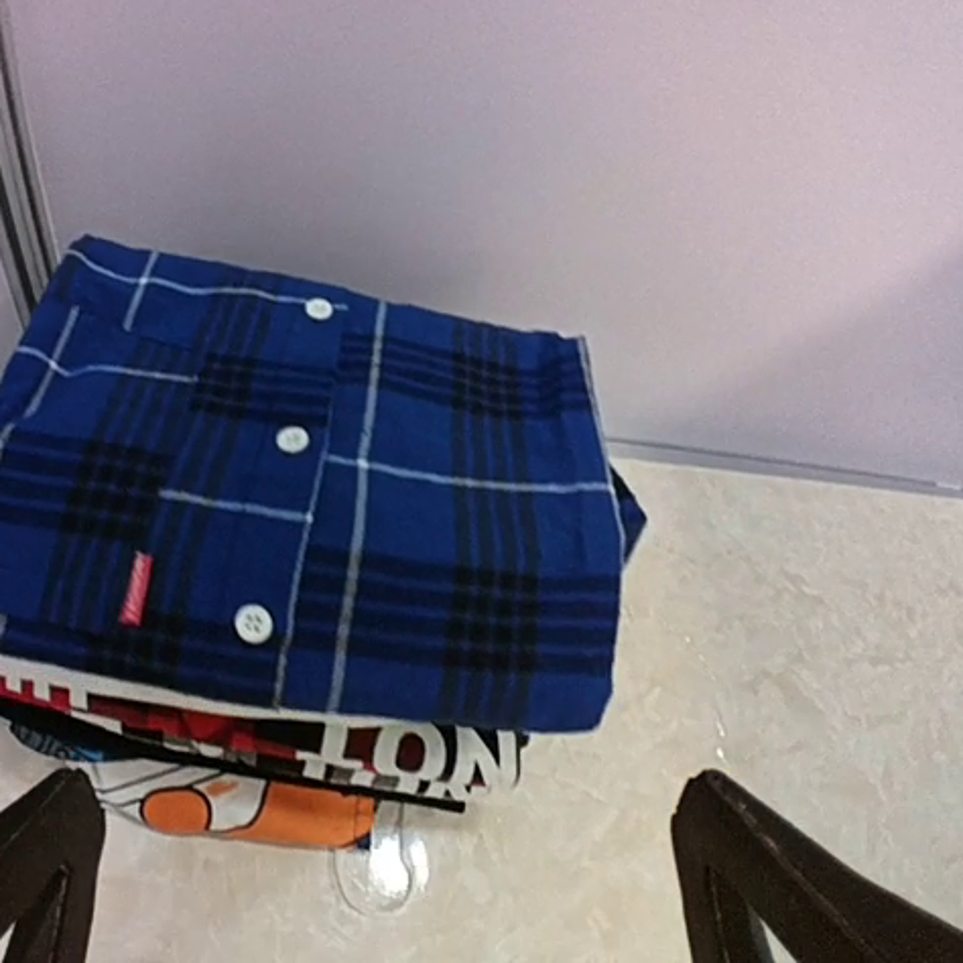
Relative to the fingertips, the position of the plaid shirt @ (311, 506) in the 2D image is higher.
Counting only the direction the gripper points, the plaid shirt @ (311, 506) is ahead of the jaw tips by 16.3 cm.
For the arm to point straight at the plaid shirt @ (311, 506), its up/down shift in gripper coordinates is 3.5 cm down.
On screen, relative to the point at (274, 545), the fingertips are lower.
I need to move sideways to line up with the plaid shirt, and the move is 2.8 cm to the left.
